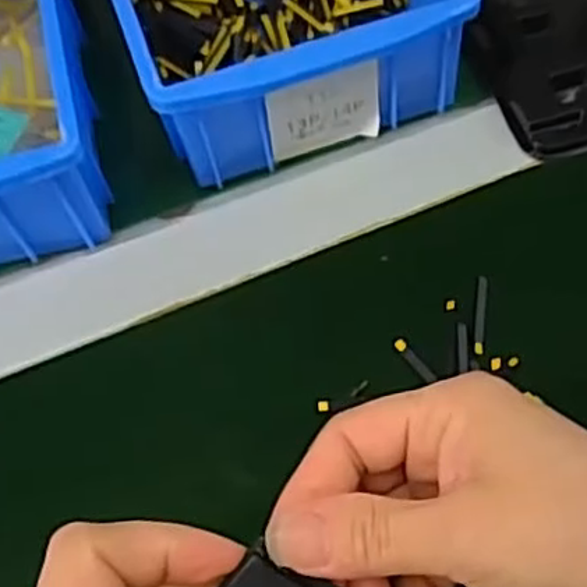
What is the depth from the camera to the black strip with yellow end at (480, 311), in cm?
33.4
